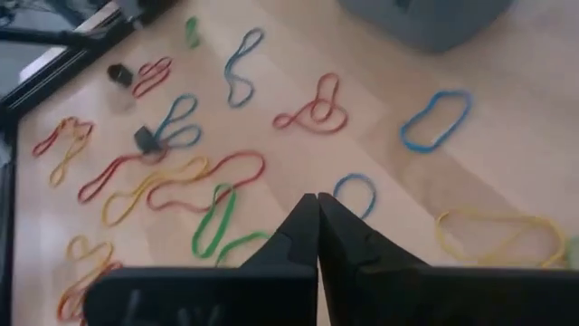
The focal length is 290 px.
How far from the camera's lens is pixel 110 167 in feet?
1.274

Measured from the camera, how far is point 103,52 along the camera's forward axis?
1.798ft

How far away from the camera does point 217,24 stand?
456 mm

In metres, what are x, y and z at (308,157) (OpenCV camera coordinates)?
(0.019, -0.005, 0.285)

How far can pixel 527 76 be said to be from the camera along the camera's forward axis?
24.5 cm

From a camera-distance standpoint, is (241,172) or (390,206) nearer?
(390,206)

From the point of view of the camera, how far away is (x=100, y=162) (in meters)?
0.401

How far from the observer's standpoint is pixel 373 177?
9.95 inches

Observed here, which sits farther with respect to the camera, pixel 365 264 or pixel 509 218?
pixel 509 218

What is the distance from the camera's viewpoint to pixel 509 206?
0.206 meters

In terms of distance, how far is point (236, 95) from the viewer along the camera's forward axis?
365 millimetres

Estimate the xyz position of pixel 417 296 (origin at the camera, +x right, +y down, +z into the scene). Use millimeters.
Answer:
(18, 19, 40)

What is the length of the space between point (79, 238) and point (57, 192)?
0.105 m

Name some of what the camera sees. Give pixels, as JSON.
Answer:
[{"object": "small blue band", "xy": [355, 196]}]

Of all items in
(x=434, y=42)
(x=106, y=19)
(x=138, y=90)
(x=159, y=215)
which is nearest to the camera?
(x=434, y=42)

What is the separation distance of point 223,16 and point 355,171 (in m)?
0.352

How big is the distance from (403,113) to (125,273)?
27.4 cm
